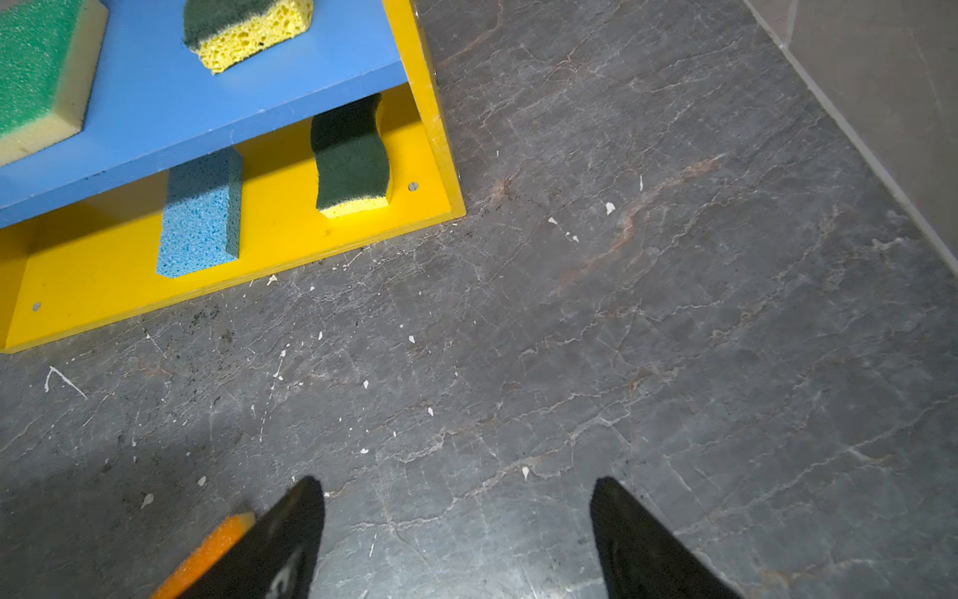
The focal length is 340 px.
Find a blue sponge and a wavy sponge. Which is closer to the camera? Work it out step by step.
Blue sponge: pixel (204, 192), depth ~ 33.9 cm
Wavy sponge: pixel (227, 28), depth ~ 18.2 cm
Comparison: 18.2 < 33.9
Closer to the camera: wavy sponge
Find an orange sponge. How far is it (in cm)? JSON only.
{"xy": [227, 529], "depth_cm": 25.2}
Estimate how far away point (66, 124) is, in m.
0.199
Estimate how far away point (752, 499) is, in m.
0.207
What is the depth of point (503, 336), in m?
0.267
